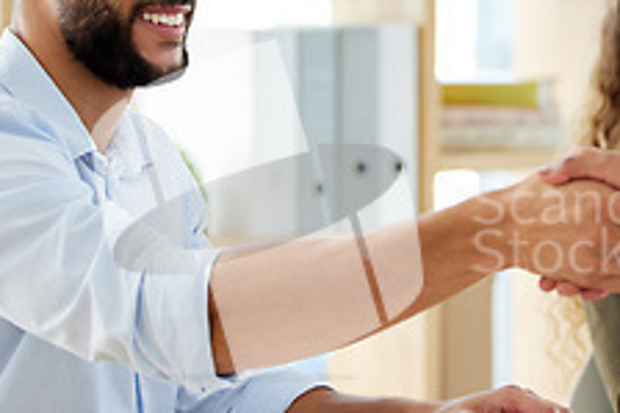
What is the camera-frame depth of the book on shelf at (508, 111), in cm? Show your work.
Edge pixels: (439, 118), (560, 114)
True size across the line of sight ≈ 25.9 cm
Size in the image = sqrt((560 - 439)^2 + (118 - 114)^2) = 121 px
Focal length ≈ 1680 px
Depth = focal length * true size / size in the image = 1680 * 25.9 / 121 = 359.6 cm
